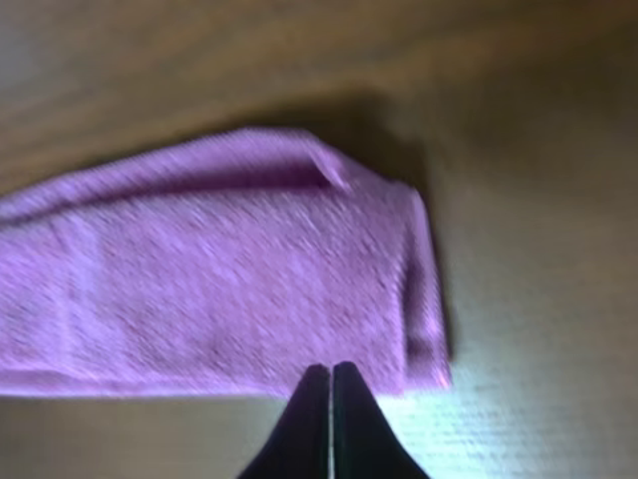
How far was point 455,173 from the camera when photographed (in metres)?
0.152

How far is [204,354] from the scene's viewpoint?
0.644 ft

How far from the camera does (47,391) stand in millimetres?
243

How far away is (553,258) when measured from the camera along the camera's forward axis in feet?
0.478

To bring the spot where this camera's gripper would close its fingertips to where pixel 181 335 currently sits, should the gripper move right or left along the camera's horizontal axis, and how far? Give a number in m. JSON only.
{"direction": "left", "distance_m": 0.064}

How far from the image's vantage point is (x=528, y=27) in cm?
13.7

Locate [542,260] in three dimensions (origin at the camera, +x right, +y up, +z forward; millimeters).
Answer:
(77, -7, 147)

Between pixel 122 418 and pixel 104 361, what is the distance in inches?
1.59

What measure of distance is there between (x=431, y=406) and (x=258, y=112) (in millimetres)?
137

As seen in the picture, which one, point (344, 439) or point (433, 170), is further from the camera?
point (433, 170)

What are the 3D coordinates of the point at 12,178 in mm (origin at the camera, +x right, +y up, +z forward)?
(-164, 32, 232)

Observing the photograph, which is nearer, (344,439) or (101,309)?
(344,439)

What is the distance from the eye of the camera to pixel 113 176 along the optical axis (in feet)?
0.664

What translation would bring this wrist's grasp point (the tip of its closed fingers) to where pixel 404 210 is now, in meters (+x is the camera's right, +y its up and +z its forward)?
(0.030, 0.045, 0.061)

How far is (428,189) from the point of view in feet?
0.514

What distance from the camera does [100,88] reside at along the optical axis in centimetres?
20.1

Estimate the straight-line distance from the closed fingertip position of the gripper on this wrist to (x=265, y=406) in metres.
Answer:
0.116

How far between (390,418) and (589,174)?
119 millimetres

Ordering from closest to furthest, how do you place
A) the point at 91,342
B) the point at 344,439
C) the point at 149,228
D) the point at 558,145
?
the point at 344,439 → the point at 558,145 → the point at 149,228 → the point at 91,342

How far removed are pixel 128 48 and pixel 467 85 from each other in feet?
0.481

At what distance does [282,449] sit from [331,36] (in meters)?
0.145

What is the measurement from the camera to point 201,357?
19.7cm

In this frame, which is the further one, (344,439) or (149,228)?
(149,228)

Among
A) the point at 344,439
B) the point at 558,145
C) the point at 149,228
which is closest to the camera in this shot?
the point at 344,439

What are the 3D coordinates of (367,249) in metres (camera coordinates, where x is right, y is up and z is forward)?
(0.018, -0.004, 0.160)

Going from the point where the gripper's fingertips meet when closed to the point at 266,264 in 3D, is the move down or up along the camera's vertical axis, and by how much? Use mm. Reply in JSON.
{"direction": "up", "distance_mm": 24}

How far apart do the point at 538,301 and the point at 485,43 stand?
0.090m
